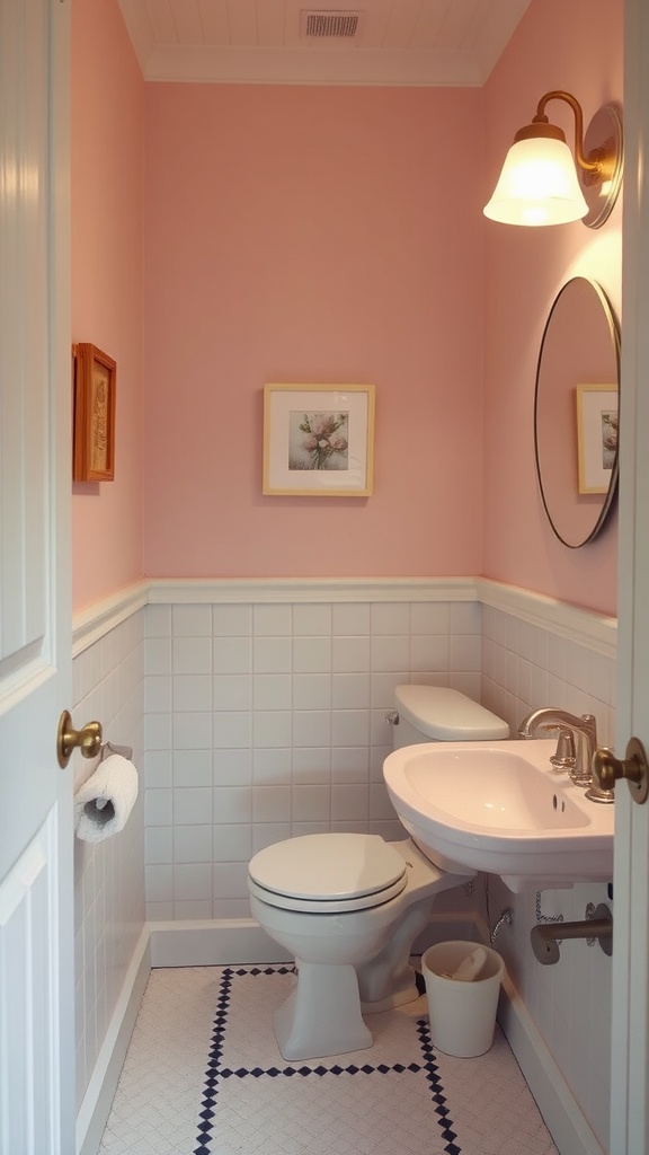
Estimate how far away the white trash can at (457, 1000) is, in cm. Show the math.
Edges: (462, 941), (462, 1059)
Physical size ≈ 29.0 cm
Size in the image = 1059 − 941 = 118 px
Focal length ≈ 900 px
Distance = focal length × physical size ÷ size in the image = 900 × 29.0 ÷ 118 = 221.2 cm
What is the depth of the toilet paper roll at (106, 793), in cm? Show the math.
Edges: (127, 758), (84, 842)
Physical size ≈ 17.8 cm
Size in the image = √((127 − 84)² + (842 − 758)²) = 94 px
Distance = focal length × physical size ÷ size in the image = 900 × 17.8 ÷ 94 = 170.4 cm
